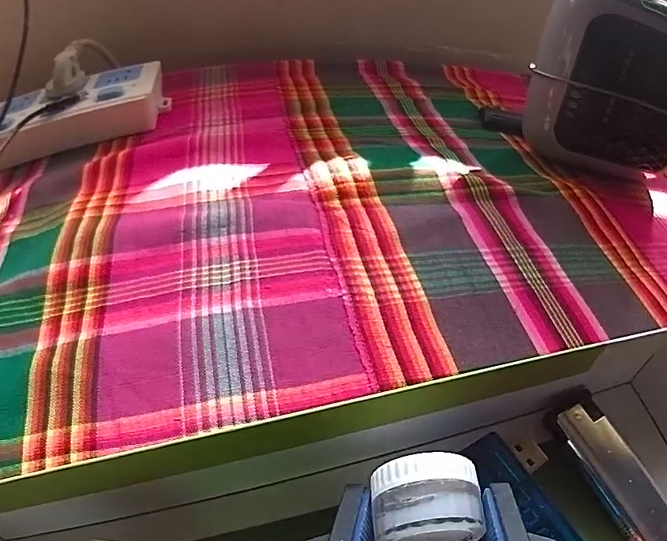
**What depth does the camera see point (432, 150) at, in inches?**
11.5 inches

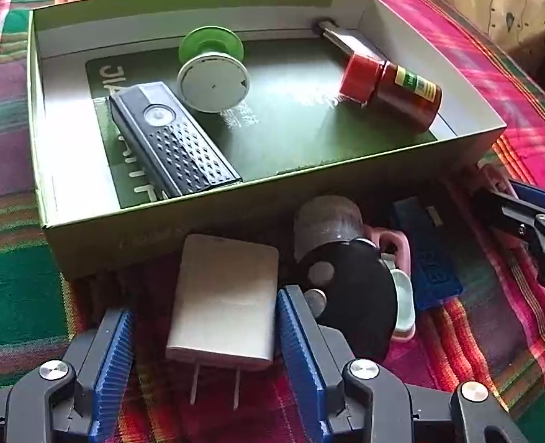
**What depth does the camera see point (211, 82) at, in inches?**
6.6 inches

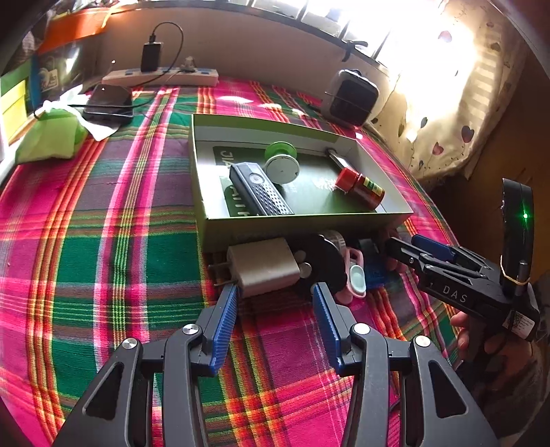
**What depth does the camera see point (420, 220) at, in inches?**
12.0 inches

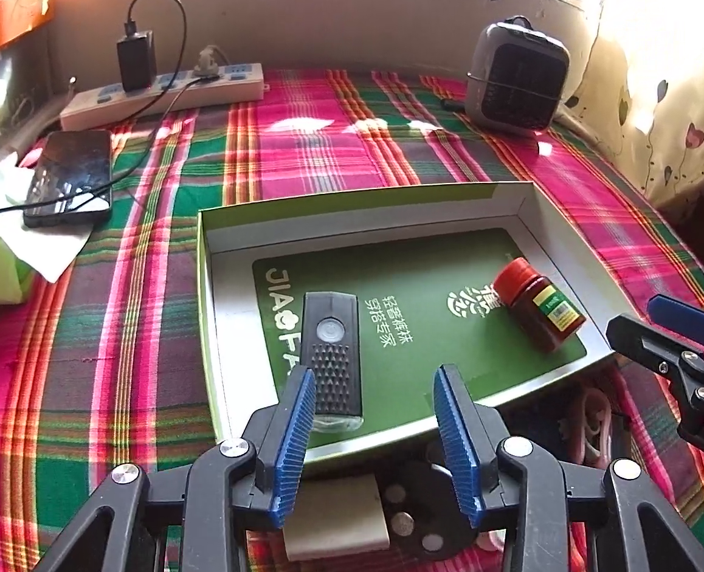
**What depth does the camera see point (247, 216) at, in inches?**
8.4 inches

